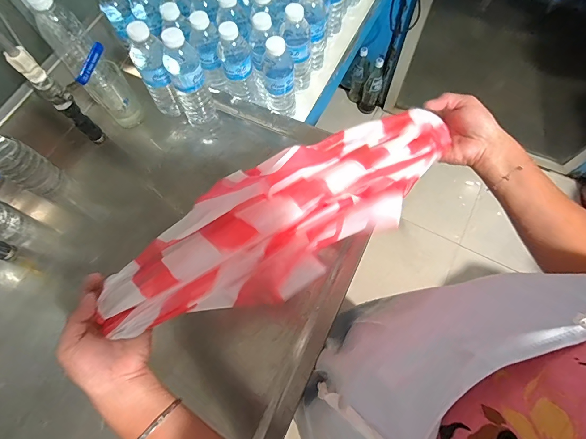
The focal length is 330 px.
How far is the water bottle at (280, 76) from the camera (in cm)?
60.1
